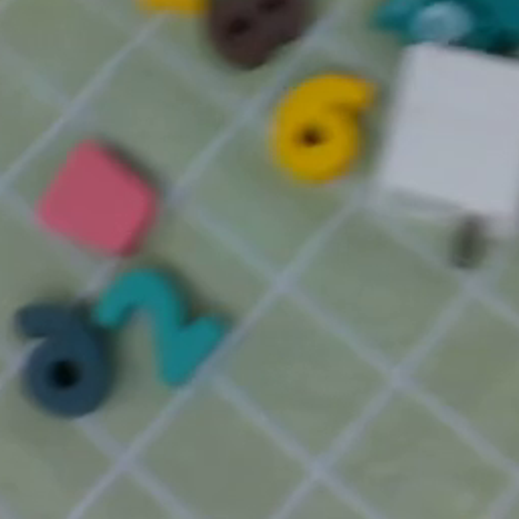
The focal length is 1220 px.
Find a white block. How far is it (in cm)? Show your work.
Pixel: (467, 118)
Edge pixels: (445, 214), (482, 55)
Span in the image = √((482 - 445)² + (214 - 55)²) = 163 px
Physical span ≈ 5.7 cm
Depth = focal length × physical span / span in the image = 1220 × 5.7 / 163 = 42.7 cm
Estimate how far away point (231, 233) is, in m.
0.430
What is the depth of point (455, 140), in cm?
41.2
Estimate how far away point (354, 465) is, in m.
0.405
